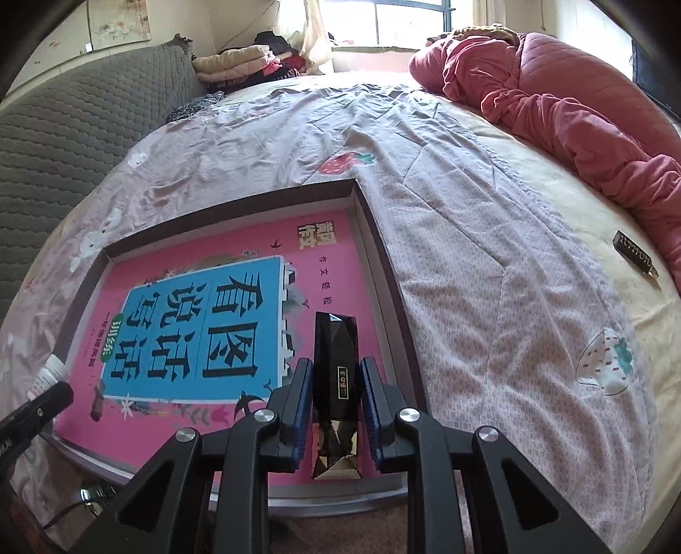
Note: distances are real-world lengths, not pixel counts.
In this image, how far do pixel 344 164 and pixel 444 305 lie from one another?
0.229 m

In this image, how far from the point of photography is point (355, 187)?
0.208 meters

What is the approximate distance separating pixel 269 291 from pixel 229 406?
3.33 inches

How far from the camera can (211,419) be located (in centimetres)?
12.8

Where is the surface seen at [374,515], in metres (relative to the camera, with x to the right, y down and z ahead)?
(0.018, 0.103, 0.092)

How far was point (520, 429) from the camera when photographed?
0.360 feet

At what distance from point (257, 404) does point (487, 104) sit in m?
0.734

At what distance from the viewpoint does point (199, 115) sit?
645 millimetres

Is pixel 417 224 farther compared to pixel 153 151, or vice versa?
pixel 153 151

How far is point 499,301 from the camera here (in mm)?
164

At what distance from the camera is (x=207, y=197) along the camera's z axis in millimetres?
297

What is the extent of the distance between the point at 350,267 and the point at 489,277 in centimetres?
10.8

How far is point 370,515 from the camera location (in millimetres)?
92

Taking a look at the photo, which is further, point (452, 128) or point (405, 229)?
point (452, 128)

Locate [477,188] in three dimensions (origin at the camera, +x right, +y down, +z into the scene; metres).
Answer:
(0.153, -0.121, 0.239)

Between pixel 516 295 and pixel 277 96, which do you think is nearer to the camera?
pixel 516 295

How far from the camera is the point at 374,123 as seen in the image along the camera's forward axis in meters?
0.395
